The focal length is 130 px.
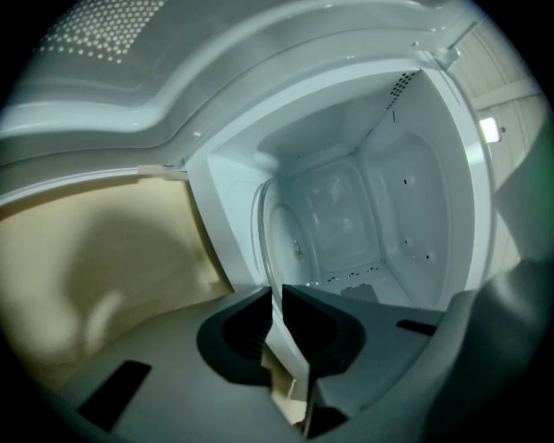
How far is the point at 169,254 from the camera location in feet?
0.29

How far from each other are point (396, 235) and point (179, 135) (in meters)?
0.34

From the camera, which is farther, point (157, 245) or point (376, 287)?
point (376, 287)

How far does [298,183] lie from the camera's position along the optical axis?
305mm

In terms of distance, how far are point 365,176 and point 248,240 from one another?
277 millimetres

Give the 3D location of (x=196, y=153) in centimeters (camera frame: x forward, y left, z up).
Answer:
(8.9, 6.4, 5.6)

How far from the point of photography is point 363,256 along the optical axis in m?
0.30

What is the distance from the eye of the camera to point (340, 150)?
22.6cm

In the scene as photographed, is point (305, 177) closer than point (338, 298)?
No

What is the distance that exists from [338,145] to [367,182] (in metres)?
0.11

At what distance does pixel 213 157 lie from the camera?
0.309 feet

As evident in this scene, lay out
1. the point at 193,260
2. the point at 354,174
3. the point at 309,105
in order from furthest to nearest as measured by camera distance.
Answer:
the point at 354,174, the point at 193,260, the point at 309,105

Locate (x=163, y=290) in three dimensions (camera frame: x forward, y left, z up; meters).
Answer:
(0.075, 0.087, -0.053)

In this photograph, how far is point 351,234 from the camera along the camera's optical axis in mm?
300

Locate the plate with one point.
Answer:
[279, 238]

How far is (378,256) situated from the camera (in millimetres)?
277

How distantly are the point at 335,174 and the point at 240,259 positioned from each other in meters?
0.28

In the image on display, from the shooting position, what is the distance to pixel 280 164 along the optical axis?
0.667 ft
